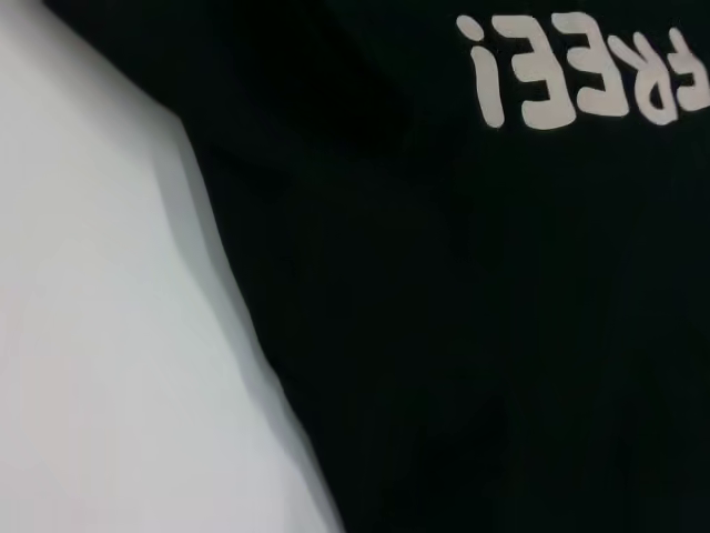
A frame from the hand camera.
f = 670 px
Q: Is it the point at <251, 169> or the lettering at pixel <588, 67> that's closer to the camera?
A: the point at <251, 169>
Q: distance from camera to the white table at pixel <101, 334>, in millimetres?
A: about 191mm
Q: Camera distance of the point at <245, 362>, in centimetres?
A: about 21.1cm
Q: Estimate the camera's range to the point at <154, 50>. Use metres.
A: about 0.217m
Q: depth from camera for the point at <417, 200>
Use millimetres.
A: about 254mm
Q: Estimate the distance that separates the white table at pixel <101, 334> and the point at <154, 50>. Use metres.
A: about 0.092m
